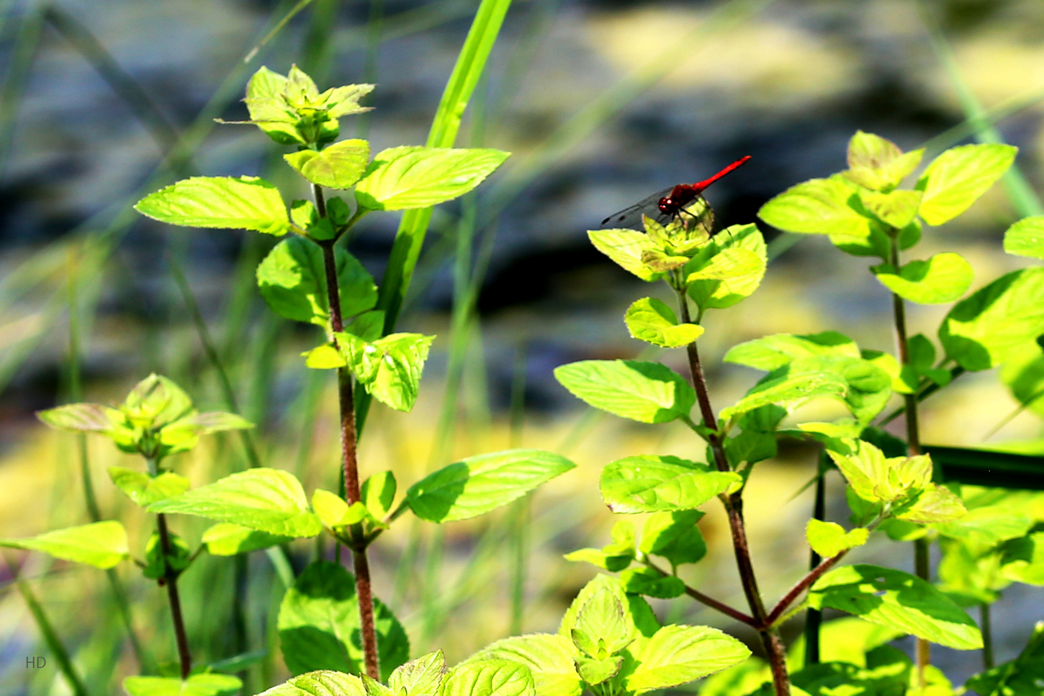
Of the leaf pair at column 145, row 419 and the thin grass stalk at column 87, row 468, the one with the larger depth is the thin grass stalk.
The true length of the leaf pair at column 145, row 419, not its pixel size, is 5 cm.
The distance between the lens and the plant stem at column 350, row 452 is 32 cm.
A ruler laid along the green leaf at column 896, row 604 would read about 4 cm.
